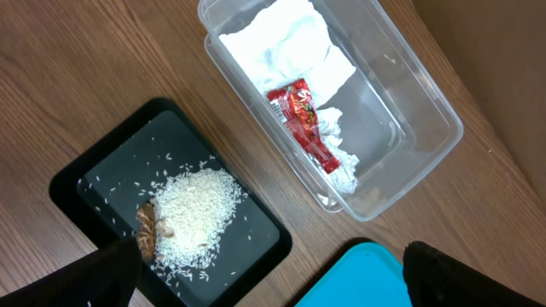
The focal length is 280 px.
distance gripper fingertips→the red wrapper at pixel <291, 99>?
[A] 475 mm
[B] 306 mm
Answer: [B]
Is the black tray at pixel <124, 160> inside 100 mm of the manipulator's finger tips?
[A] Yes
[B] No
Answer: [B]
